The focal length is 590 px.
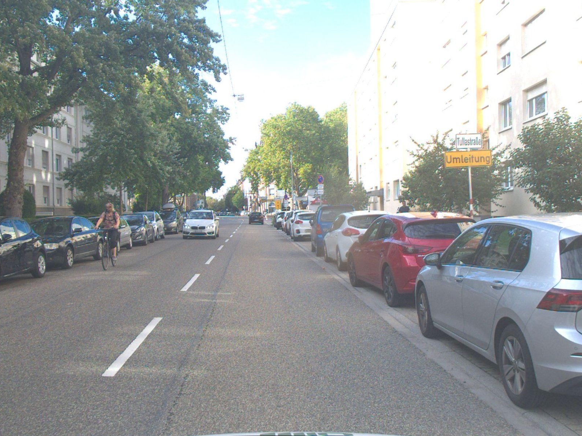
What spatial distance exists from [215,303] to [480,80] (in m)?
26.8

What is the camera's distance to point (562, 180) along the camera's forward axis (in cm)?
1659

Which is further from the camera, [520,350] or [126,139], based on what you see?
[126,139]

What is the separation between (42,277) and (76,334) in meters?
7.37

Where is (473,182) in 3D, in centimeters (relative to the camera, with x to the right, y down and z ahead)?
(793, -147, 2574)

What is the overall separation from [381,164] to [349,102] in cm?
2659

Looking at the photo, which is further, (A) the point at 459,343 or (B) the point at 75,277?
(B) the point at 75,277

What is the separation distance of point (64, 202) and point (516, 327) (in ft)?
187

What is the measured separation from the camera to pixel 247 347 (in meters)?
6.74

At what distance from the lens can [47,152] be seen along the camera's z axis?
52.3 m

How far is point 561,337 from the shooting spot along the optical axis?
4.22m

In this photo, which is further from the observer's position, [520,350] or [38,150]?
[38,150]

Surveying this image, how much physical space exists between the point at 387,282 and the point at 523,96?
63.2ft

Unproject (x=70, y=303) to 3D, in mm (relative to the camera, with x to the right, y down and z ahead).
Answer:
(-3642, 1350, 9599)

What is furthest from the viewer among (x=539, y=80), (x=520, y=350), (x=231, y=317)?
(x=539, y=80)

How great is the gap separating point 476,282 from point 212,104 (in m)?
63.5

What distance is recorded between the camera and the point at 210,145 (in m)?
65.2

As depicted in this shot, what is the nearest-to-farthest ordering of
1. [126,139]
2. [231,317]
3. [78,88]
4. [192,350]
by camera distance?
[192,350]
[231,317]
[78,88]
[126,139]

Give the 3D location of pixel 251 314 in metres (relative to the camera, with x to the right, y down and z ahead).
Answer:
(-0.61, 1.41, 9.02)

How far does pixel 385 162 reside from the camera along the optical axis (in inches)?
1910

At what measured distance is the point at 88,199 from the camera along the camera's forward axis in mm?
52245

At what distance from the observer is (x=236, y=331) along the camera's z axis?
301 inches

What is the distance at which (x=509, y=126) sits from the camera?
28394mm
